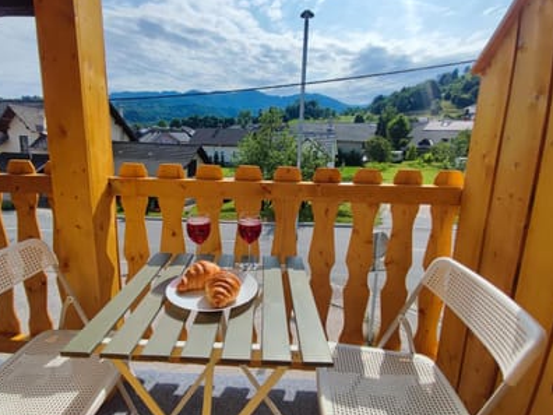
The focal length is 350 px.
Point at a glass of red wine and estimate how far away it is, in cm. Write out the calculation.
Pixel: (250, 234)
Edges: (249, 213), (252, 268)
Size in pixels = √((252 − 249)² + (268 − 213)²) = 55 px
Actual size ≈ 17.5 cm
Distance = focal length × actual size / size in pixels = 350 × 17.5 / 55 = 111.4 cm
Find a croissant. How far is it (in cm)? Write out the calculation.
Pixel: (197, 275)
Edges: (176, 289), (214, 263)
Size in pixels = √((214 − 176)² + (289 − 263)²) = 46 px
Actual size ≈ 13.1 cm
Distance = focal length × actual size / size in pixels = 350 × 13.1 / 46 = 99.7 cm
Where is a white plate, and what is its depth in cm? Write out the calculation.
Pixel: (201, 299)
Edges: (168, 299), (257, 291)
Size in pixels = √((257 − 168)² + (299 − 291)²) = 89 px
Actual size ≈ 25.1 cm
Distance = focal length × actual size / size in pixels = 350 × 25.1 / 89 = 98.7 cm
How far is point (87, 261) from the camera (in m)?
1.211
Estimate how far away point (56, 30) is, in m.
1.104
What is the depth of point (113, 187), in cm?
124.6
